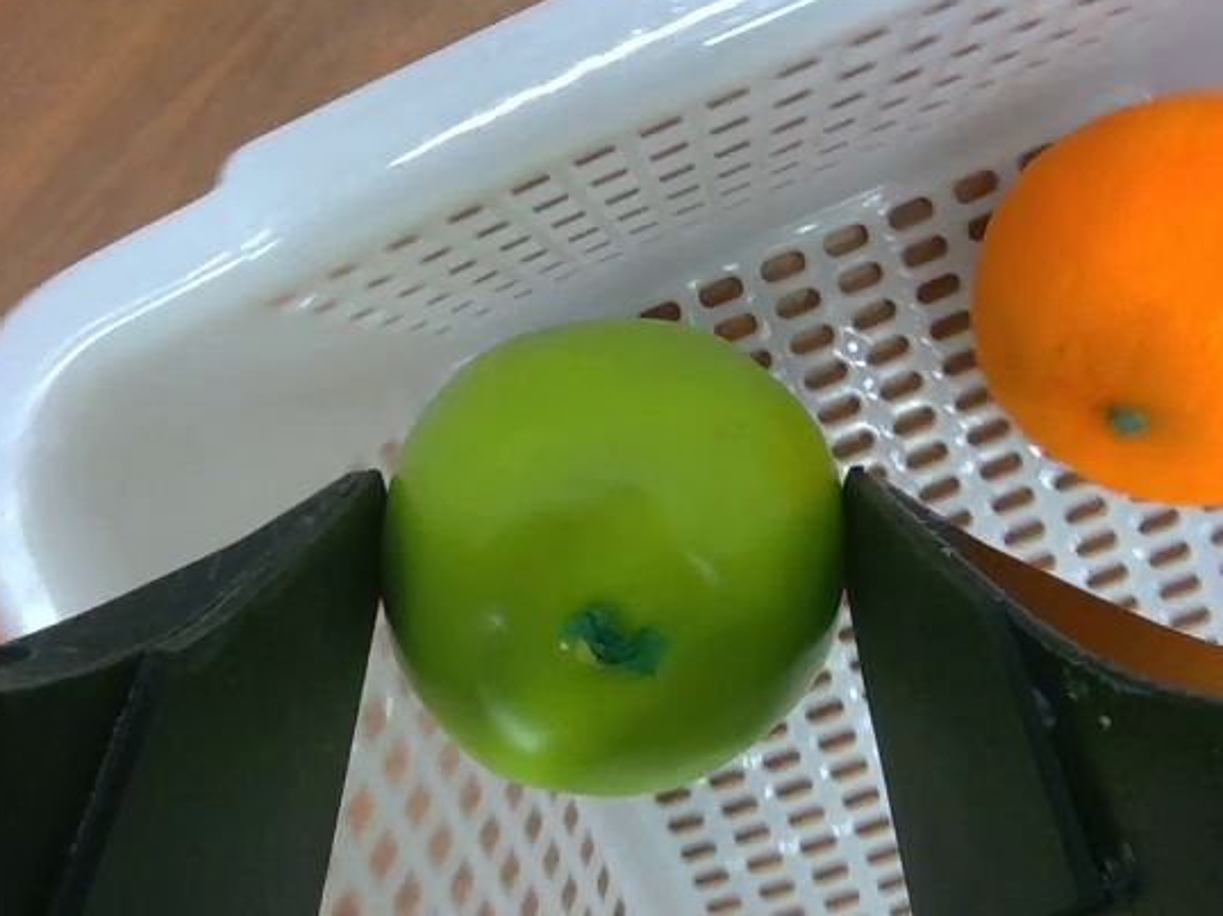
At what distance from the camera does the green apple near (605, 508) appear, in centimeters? 12cm
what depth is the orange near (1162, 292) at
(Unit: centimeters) 14cm
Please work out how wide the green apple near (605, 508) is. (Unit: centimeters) 7cm
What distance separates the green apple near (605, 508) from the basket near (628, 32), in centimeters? 6cm
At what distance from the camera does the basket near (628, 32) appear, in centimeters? 11cm
